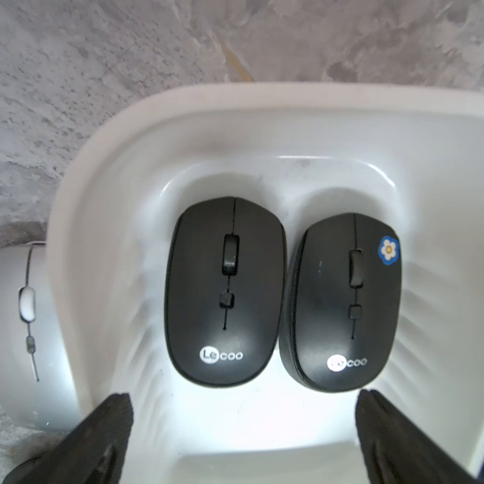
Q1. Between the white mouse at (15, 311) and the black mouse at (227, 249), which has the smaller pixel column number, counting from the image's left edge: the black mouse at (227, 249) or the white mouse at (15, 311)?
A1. the white mouse

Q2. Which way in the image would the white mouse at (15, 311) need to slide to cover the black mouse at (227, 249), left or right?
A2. right

